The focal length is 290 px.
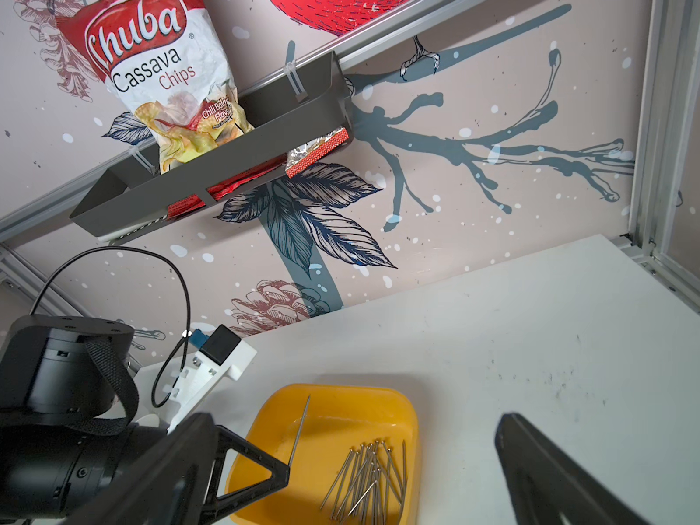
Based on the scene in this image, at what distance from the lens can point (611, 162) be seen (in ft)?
1.61

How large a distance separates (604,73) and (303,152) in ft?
1.55

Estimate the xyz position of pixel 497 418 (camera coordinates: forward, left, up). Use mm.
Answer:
(374, -188, -185)

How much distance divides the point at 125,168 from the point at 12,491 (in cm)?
42.3

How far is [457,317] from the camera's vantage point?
0.52 m

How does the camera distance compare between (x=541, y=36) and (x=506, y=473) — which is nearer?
(x=506, y=473)

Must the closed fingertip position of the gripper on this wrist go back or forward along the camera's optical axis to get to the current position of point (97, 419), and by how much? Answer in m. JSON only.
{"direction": "forward", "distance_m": 0.130}

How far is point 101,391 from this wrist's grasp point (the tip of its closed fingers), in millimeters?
231

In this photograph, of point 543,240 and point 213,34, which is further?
point 543,240

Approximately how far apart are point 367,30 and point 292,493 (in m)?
0.59

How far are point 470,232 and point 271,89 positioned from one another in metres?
0.42

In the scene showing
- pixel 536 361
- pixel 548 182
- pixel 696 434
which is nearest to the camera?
pixel 696 434

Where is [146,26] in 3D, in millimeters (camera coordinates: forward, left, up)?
(338, 232, 252)

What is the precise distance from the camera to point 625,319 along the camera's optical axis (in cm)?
40.3

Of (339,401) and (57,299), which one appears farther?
(57,299)

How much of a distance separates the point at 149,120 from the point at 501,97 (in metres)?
0.50

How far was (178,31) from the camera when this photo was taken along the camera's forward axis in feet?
1.13

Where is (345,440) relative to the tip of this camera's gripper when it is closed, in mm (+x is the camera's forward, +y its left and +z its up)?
(331, 7, -190)

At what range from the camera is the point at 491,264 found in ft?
1.95

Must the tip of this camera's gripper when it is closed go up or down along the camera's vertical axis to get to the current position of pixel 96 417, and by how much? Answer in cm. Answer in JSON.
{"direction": "down", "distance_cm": 6.1}

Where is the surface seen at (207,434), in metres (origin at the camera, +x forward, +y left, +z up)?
(0.094, 0.044, -0.050)

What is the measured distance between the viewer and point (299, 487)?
403 millimetres

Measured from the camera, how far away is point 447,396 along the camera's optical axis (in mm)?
421

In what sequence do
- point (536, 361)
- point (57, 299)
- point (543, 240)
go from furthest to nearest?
point (57, 299), point (543, 240), point (536, 361)

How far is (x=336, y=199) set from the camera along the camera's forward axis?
1.835ft

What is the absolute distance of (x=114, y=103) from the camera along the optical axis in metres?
0.48

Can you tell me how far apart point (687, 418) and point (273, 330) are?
65.1 centimetres
